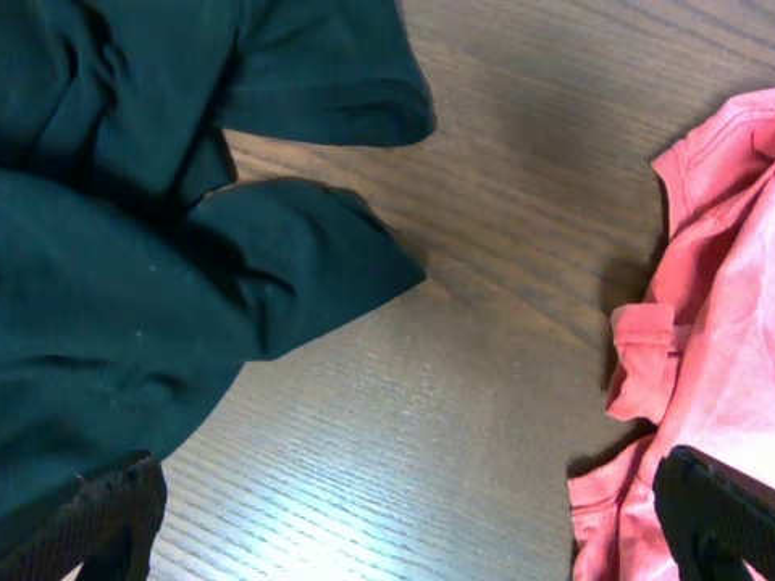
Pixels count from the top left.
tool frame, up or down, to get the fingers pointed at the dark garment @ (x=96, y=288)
down
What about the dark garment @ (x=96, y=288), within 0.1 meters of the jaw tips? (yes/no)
no
